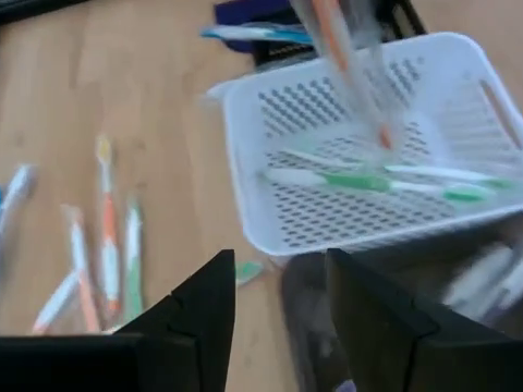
Is the arm lined up on the white tray at column 243, row 121, give or take 10 mm? (Y/N)

N

What distance along the pointing axis separates the jaws from the white tray at column 243, row 121?

approx. 203 mm

